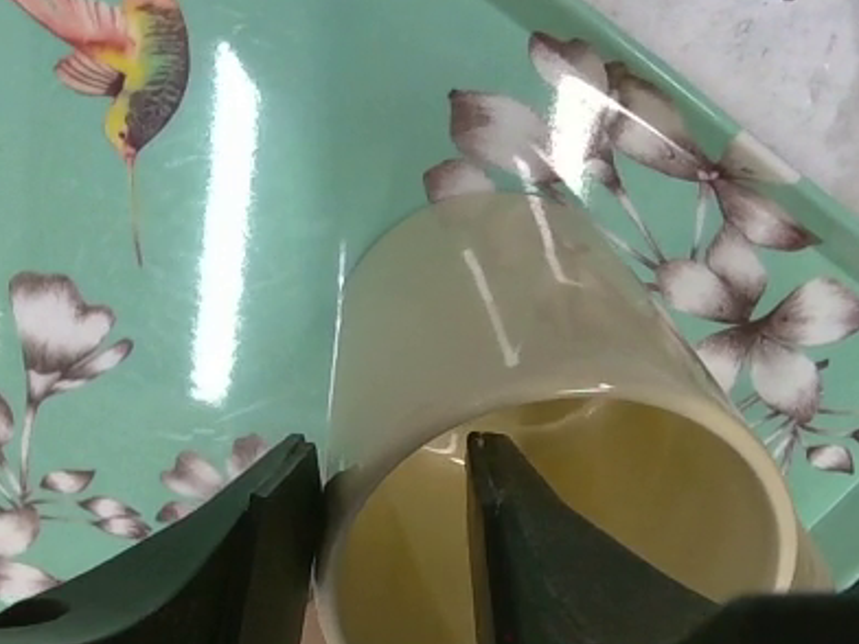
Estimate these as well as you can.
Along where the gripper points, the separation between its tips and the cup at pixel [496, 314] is 24 millimeters.
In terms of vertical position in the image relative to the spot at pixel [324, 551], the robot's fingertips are further up.
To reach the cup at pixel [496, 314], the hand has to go right.
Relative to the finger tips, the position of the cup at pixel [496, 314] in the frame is higher.
